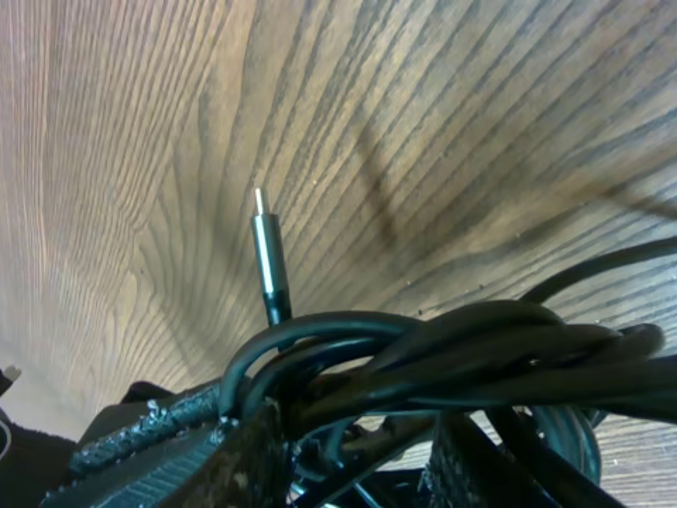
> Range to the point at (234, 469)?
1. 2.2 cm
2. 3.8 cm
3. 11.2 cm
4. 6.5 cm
4
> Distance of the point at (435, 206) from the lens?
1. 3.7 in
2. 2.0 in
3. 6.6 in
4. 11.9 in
3
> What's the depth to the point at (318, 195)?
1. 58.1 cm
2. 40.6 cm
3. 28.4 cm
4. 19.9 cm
4
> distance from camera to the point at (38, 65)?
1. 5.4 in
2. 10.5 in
2
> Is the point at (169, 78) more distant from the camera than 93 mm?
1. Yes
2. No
1
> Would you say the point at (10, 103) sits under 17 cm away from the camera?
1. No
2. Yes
1
